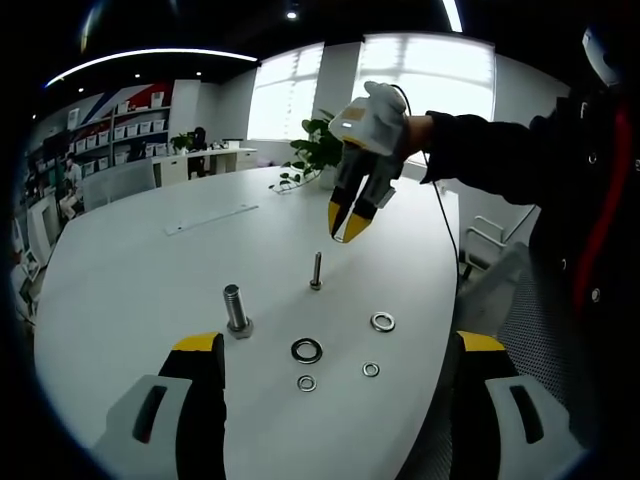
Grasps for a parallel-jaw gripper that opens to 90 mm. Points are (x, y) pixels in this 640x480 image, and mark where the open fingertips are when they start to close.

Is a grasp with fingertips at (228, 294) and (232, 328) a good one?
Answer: Yes

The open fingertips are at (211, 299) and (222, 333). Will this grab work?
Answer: No

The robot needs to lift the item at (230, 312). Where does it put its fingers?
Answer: [[215, 318], [253, 301]]

